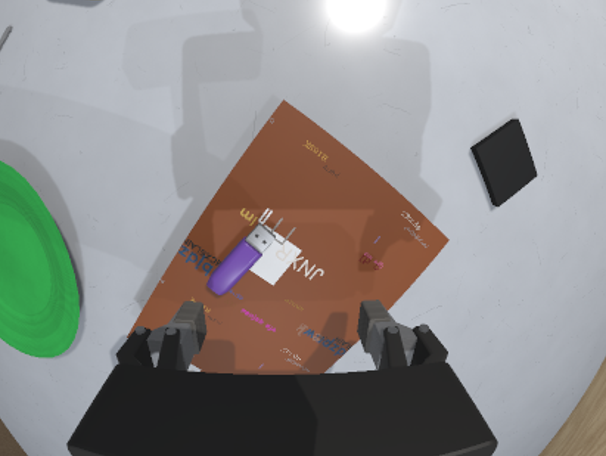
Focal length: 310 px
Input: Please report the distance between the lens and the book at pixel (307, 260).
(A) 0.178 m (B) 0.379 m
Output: A
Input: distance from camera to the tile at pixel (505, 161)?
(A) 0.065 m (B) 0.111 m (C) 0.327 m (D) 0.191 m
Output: D
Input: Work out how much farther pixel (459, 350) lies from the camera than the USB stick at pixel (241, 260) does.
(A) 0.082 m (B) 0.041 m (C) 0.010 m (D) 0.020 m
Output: A
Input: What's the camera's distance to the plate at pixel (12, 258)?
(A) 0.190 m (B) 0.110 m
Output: A
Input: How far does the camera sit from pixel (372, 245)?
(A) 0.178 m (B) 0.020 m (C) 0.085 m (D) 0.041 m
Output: A
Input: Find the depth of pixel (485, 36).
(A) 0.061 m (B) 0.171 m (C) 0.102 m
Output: B
